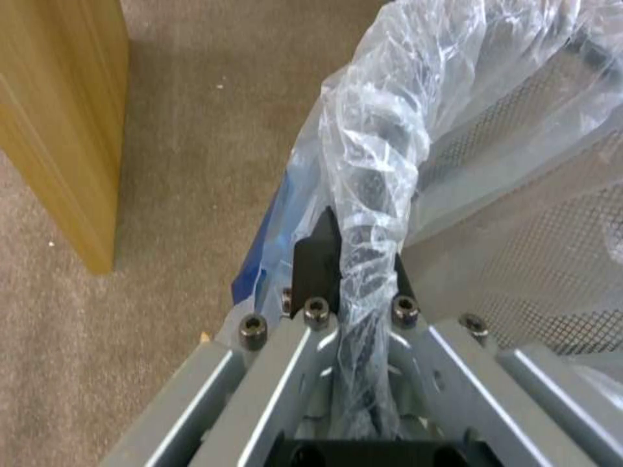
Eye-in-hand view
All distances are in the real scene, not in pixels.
Measured point to point, the spot at pixel 52,445 and the spot at pixel 67,106 are 27 cm apart.
The spot at pixel 450,170 is at a depth of 19 cm.
The camera sees the spot at pixel 52,445 at a depth of 34 cm.
From the lens, the spot at pixel 67,106 is about 33 cm away.
Looking at the spot at pixel 563,37 and the spot at pixel 24,224, what sits nearer the lens is the spot at pixel 563,37.
